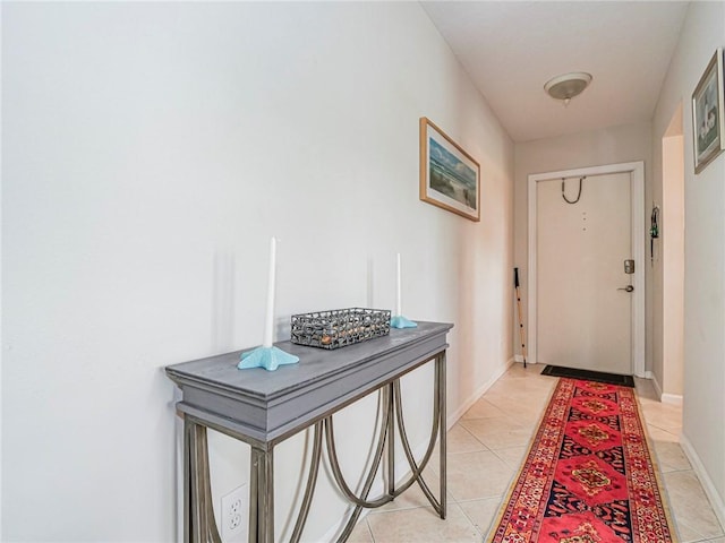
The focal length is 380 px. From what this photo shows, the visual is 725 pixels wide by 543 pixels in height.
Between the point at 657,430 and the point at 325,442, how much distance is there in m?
2.31

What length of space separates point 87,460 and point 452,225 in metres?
2.23

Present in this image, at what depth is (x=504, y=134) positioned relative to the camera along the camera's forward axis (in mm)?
3865

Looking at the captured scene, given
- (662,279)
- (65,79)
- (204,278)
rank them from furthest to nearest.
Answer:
(662,279)
(204,278)
(65,79)

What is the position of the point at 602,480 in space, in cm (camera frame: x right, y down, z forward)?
(116, 101, 186)

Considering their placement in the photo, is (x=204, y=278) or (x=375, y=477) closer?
(x=204, y=278)

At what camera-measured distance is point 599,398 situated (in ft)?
9.92

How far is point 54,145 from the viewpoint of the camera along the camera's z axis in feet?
2.31

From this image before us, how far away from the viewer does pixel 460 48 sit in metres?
2.51

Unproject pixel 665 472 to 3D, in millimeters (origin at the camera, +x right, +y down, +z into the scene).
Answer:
(1525, 1012, 1938)

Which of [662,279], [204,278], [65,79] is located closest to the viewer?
[65,79]

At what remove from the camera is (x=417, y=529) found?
152cm

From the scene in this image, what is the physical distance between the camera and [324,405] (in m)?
0.90

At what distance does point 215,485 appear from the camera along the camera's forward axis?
1006 millimetres

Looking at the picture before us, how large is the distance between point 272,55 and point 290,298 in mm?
748

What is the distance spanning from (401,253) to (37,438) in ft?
4.96

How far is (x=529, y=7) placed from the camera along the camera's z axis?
211 centimetres

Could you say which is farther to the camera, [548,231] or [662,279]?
[548,231]

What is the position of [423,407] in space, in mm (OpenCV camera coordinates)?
(338, 761, 2146)

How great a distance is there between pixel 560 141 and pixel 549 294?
161cm

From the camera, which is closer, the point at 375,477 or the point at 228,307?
the point at 228,307

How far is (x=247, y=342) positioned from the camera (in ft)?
3.60

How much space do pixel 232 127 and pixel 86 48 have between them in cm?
35
